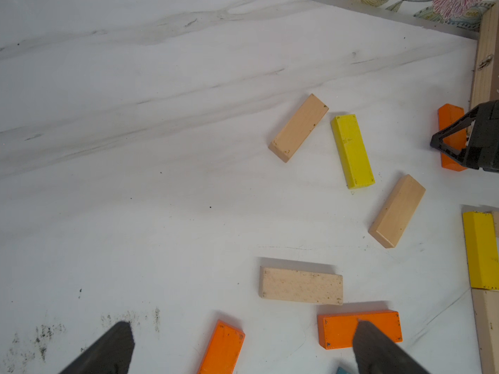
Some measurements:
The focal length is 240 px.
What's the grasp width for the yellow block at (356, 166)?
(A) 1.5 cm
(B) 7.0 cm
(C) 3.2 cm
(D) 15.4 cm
(C) 3.2 cm
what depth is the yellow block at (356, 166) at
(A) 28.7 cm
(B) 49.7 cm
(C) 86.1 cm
(A) 28.7 cm
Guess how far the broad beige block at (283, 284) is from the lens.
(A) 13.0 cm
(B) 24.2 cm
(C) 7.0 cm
(B) 24.2 cm
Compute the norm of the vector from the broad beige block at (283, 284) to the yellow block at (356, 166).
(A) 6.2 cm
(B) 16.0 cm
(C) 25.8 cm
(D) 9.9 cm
(B) 16.0 cm
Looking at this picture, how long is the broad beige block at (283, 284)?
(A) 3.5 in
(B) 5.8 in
(A) 3.5 in
